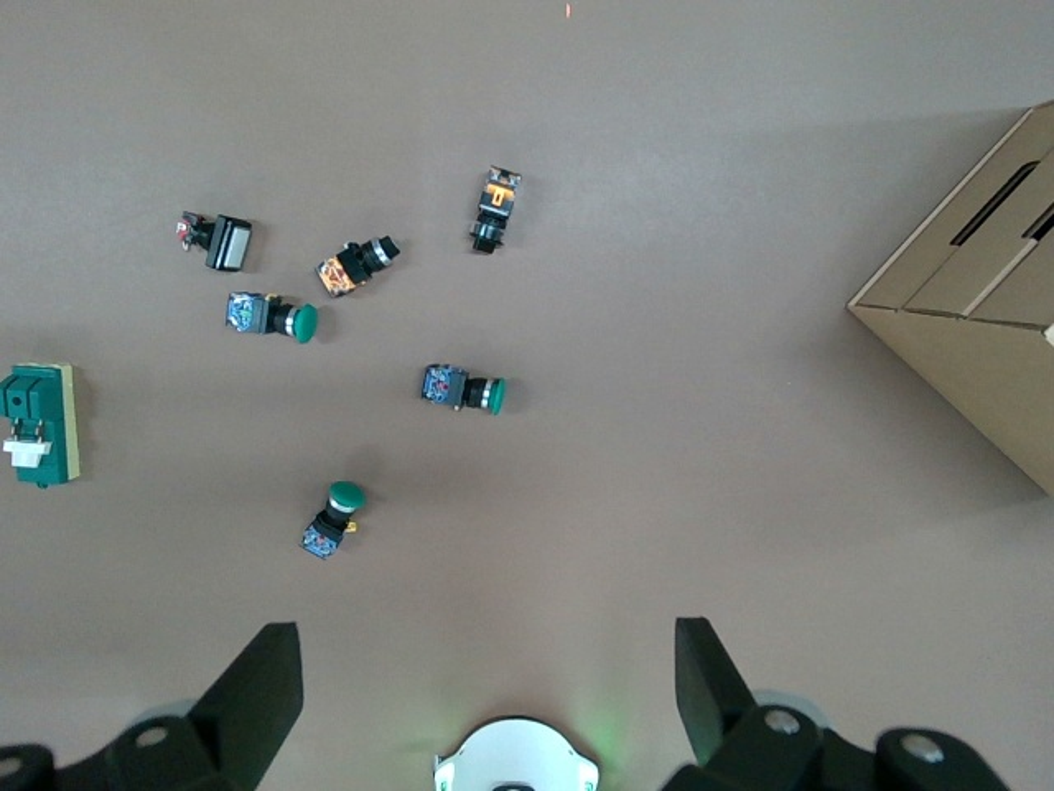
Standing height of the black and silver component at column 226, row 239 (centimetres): 3.2
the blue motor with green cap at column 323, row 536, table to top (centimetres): 3.4
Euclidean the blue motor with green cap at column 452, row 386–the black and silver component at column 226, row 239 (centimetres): 24.9
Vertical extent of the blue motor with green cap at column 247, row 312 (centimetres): 3.1
